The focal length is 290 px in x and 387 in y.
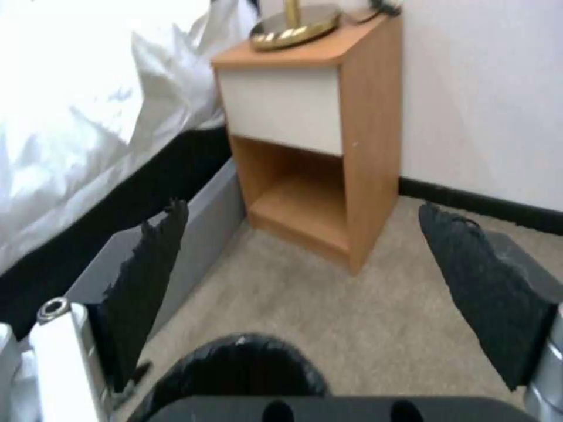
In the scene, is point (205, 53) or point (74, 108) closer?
point (74, 108)

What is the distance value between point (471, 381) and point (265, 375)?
423mm

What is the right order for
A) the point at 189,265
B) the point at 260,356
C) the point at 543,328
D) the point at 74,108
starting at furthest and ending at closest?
1. the point at 189,265
2. the point at 74,108
3. the point at 260,356
4. the point at 543,328

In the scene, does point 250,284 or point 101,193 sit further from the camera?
point 250,284

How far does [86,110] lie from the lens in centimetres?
57.1

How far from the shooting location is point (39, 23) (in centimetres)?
55.0

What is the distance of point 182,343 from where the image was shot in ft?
2.410

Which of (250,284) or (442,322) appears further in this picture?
(250,284)

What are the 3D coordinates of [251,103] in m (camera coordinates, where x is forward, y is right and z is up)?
(0.728, -0.078, 0.208)

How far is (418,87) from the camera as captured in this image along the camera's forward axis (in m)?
0.781

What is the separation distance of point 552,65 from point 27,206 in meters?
1.082

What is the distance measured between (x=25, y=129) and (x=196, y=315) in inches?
19.17

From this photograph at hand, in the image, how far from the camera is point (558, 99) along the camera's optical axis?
61.7 cm

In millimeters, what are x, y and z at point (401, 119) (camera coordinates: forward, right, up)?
(838, 353, 204)

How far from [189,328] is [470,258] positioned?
0.773 meters

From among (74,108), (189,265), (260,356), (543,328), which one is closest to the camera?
(543,328)

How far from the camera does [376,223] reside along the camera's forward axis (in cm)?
81.8

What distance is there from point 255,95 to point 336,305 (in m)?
0.446

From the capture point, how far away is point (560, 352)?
0.070 meters

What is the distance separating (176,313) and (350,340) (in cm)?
48.3

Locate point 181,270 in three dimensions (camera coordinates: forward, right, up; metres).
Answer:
(0.789, -0.280, -0.124)

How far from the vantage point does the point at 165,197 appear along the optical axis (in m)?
0.761

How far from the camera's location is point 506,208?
2.483 feet
